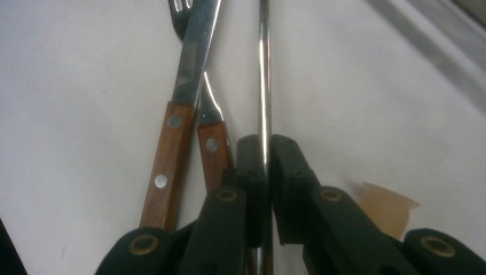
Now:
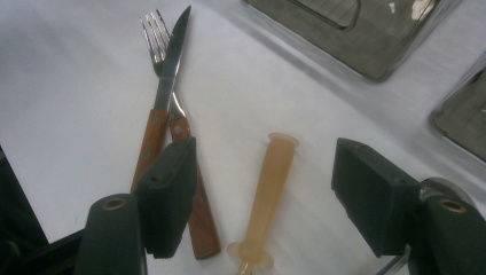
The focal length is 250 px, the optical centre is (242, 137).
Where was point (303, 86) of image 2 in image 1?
[426, 90]
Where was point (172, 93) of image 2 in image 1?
[203, 74]
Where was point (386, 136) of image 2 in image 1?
out of view
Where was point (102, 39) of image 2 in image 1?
out of view
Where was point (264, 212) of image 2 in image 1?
out of view
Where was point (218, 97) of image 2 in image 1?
[277, 90]
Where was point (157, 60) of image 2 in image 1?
[179, 8]
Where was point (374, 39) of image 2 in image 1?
out of view
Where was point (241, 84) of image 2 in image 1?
[318, 70]
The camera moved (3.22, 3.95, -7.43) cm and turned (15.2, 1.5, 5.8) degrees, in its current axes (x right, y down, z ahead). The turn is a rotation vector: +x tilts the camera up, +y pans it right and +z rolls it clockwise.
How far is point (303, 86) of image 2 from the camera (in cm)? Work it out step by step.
In image 1: (426, 90)
Lens distortion: small
Without the rotation = (426, 90) rotated by (-15.2, -1.5, -5.8) degrees = (410, 140)
Disparity in x = 410 − 303 = 107 px
Pixels from centre = 410 − 242 = 168 px
Depth = (focal length × move right − pixels from centre × move ahead) / disparity = (250 × 3.22 − 168 × (-7.43)) / 107 = (805 − (-1248.24)) / 107 = 2053.24 / 107 = 19.2 cm
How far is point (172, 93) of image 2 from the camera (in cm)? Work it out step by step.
In image 1: (203, 74)
Lens distortion: small
Without the rotation = (203, 74) rotated by (-15.2, -1.5, -5.8) degrees = (195, 146)
Disparity in y = 146 − 93 = 53 px
Pixels from centre = 146 − 137 = 9 px
Depth = (focal length × move down − pixels from centre × move ahead) / disparity = (250 × 3.95 − 9 × (-7.43)) / 53 = (987.5 − (-66.87)) / 53 = 1054.37 / 53 = 19.9 cm
